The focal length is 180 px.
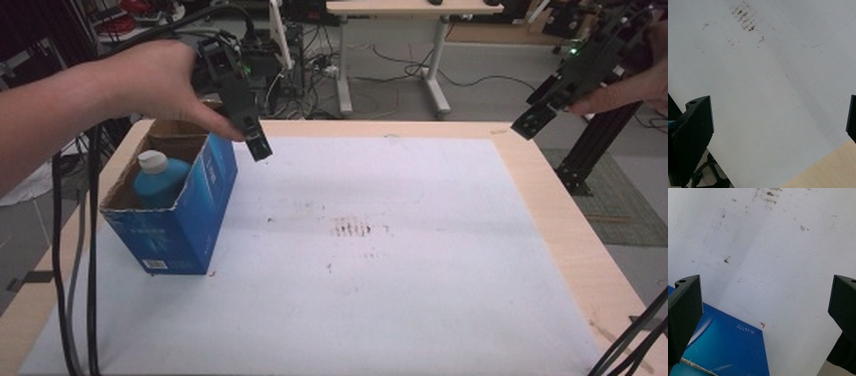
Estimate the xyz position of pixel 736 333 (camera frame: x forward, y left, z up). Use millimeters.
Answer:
(268, 40, -78)

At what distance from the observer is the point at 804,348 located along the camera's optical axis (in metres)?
0.346

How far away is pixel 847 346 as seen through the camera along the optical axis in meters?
0.394

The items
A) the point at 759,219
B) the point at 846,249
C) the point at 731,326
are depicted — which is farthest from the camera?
the point at 846,249

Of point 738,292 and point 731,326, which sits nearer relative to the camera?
point 731,326

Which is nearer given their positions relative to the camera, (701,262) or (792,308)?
(701,262)

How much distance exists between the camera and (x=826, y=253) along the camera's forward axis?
1.053ft

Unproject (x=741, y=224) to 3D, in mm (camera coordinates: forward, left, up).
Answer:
(301, 36, 98)

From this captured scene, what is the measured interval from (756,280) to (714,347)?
0.147 meters

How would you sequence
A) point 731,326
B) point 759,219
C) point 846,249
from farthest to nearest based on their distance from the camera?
point 846,249 > point 759,219 > point 731,326

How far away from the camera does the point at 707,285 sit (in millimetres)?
312

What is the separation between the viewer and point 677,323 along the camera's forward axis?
0.072m

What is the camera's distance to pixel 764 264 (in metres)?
0.315

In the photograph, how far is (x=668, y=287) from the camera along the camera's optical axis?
0.297 m

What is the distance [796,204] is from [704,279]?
204mm

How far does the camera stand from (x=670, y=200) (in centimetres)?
28.6

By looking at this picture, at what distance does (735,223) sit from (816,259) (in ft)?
0.508

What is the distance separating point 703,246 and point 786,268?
0.151 meters

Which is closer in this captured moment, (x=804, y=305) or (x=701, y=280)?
(x=701, y=280)

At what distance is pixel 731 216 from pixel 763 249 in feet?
0.257

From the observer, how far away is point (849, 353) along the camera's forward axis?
397 mm

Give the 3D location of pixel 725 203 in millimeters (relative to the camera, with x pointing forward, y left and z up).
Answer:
(293, 61, 132)

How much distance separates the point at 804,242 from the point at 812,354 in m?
0.213
